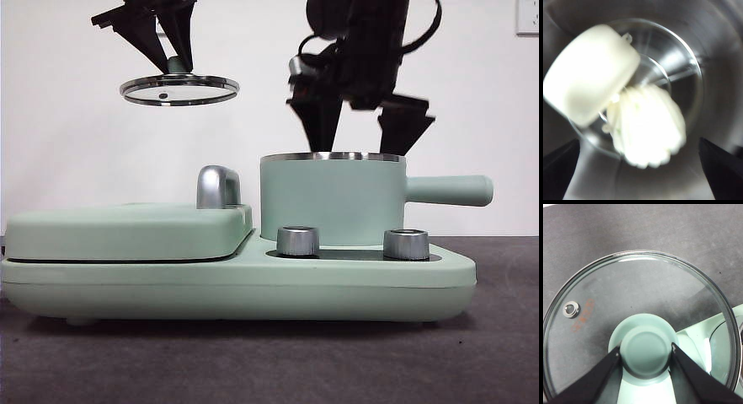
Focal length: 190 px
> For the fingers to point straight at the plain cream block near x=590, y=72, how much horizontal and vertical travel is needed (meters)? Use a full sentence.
The planar move that aligns the end effector with the plain cream block near x=590, y=72 is 0.036 metres to the left and 0.041 metres up.
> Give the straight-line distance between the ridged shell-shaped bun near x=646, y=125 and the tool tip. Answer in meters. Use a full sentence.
The ridged shell-shaped bun near x=646, y=125 sits 0.027 metres from the gripper's fingertips.
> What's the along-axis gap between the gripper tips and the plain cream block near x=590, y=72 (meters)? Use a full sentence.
In the gripper's forward direction, the gap from the tips to the plain cream block near x=590, y=72 measures 0.031 metres.
